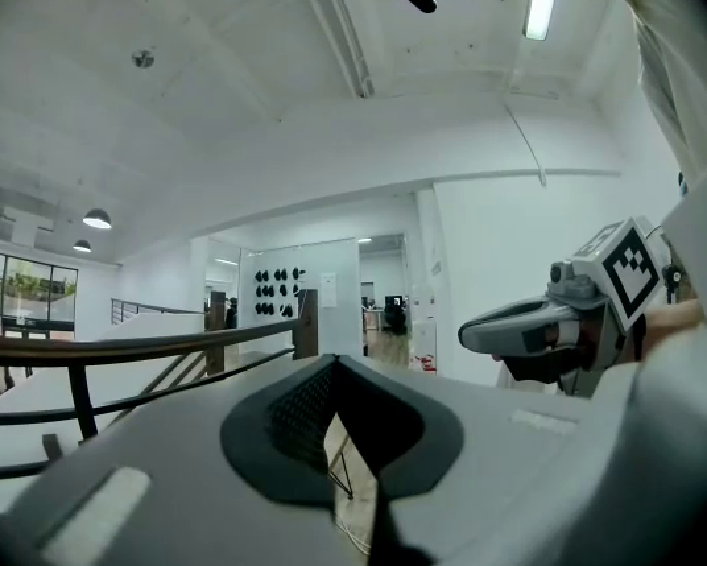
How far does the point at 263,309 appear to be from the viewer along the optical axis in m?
4.077

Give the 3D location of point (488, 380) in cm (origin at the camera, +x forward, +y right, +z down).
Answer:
(136.0, 105.6, 77.5)

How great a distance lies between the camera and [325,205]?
1911mm

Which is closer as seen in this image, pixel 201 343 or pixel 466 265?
pixel 201 343

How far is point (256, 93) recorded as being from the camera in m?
1.549

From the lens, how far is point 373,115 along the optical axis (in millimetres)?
1662

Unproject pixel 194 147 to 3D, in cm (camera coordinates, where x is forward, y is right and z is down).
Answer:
(213.8, -250.4, -212.5)

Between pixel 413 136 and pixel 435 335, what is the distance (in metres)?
2.232

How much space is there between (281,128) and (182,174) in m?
2.128

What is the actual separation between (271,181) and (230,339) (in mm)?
1796

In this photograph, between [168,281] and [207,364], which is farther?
[168,281]

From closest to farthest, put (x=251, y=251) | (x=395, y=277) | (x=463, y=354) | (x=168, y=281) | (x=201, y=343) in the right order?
(x=201, y=343)
(x=463, y=354)
(x=168, y=281)
(x=251, y=251)
(x=395, y=277)

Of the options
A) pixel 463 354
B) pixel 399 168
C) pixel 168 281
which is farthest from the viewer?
pixel 168 281

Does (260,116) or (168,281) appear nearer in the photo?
(260,116)

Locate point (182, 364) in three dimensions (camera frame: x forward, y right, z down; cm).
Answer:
(170.7, -186.3, 97.4)

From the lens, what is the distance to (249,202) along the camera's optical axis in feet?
6.479

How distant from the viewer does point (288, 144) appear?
1905mm

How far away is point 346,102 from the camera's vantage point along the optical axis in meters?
1.759

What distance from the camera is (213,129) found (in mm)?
1943

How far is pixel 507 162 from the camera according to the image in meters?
1.328

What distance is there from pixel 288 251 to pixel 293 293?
0.911 metres

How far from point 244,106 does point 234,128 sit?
455mm

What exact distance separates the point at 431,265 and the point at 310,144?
6.599 feet
